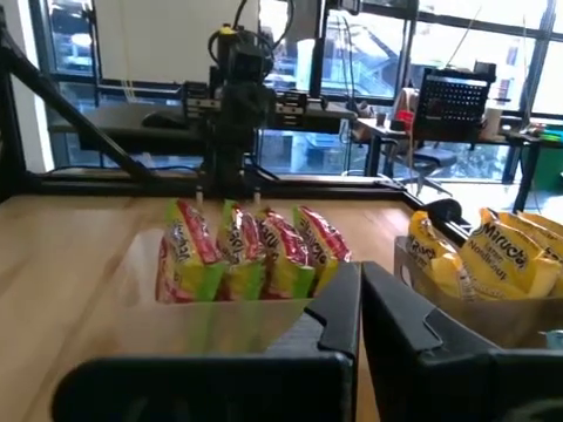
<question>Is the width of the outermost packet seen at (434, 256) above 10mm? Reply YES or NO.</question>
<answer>YES</answer>
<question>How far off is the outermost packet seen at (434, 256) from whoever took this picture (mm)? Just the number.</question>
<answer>350</answer>
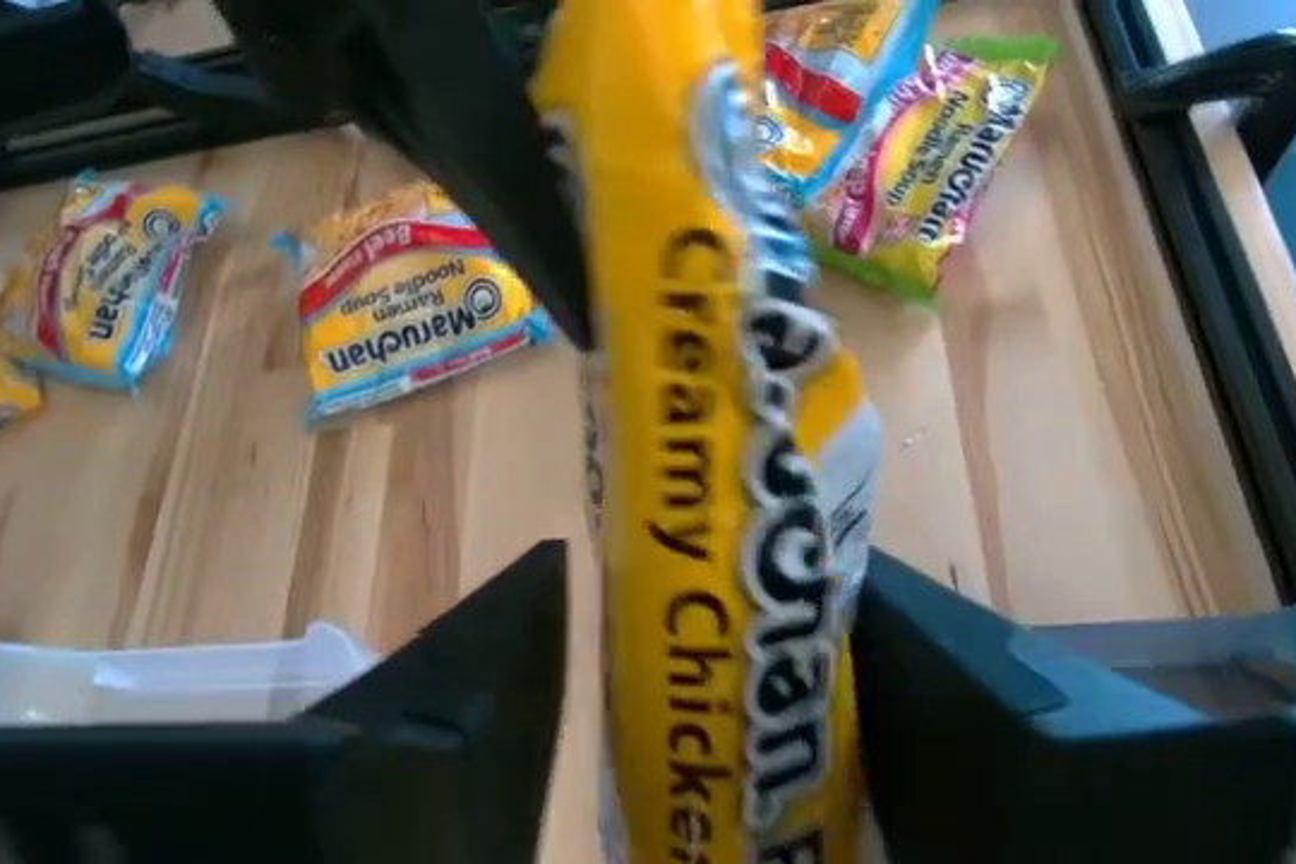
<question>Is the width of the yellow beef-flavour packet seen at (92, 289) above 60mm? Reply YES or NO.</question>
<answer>YES</answer>
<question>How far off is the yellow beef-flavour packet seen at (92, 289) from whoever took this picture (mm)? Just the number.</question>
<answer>436</answer>
